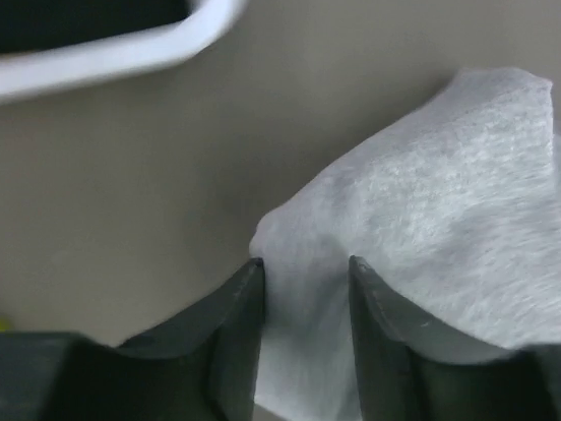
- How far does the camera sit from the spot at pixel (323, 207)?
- roughly 15.3 cm
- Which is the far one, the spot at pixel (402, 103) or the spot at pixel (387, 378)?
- the spot at pixel (402, 103)
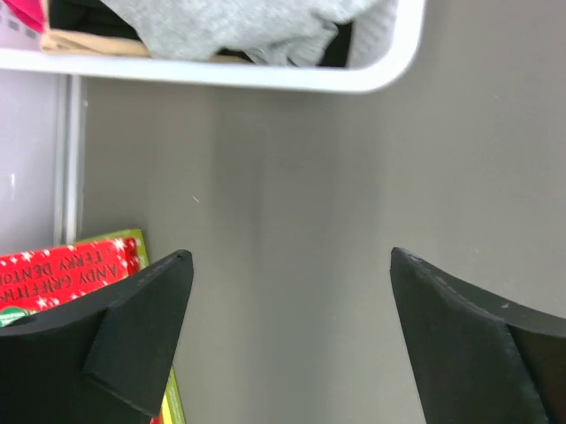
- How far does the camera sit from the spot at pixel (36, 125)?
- roughly 35.1 cm
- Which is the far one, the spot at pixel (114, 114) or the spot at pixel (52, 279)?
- the spot at pixel (114, 114)
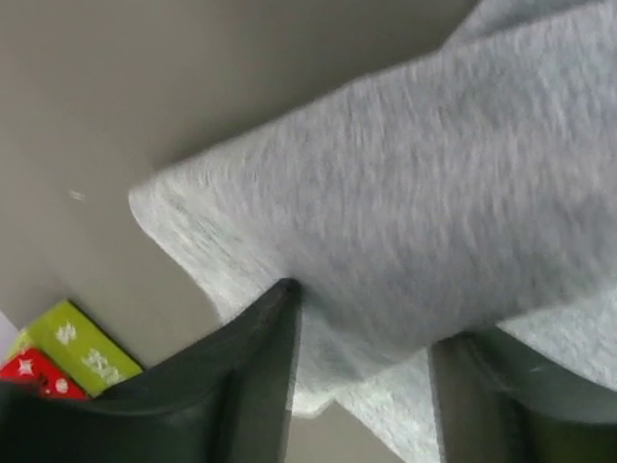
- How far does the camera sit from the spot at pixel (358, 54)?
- roughly 12.5 cm
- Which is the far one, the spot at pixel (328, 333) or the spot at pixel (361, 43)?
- the spot at pixel (328, 333)
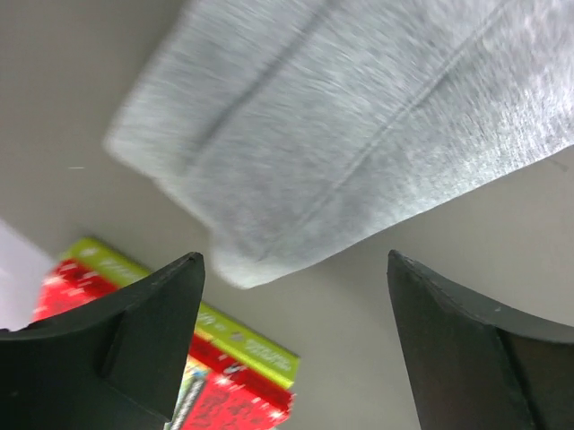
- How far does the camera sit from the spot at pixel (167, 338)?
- roughly 11.0 cm
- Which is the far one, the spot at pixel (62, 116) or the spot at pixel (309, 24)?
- the spot at pixel (62, 116)
